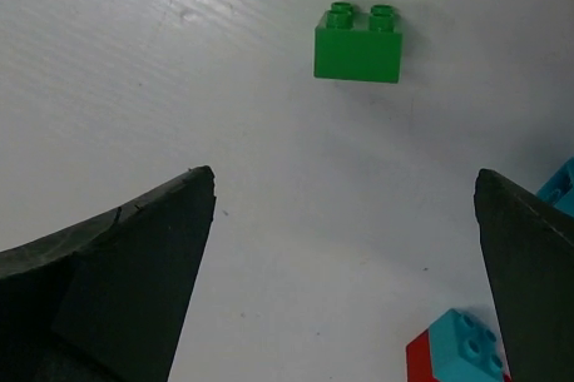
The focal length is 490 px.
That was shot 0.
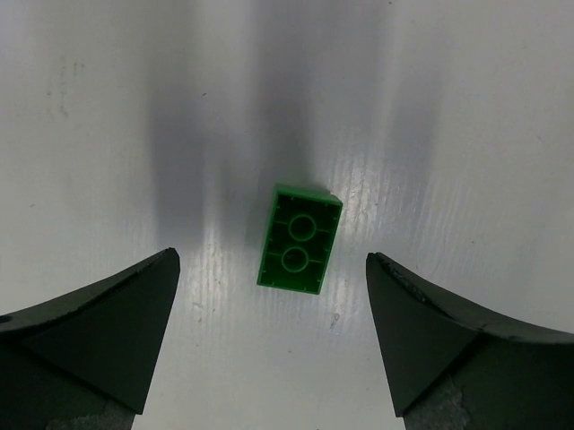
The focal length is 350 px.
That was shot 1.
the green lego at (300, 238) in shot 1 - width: 31 millimeters
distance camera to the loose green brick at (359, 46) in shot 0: 178 millimeters
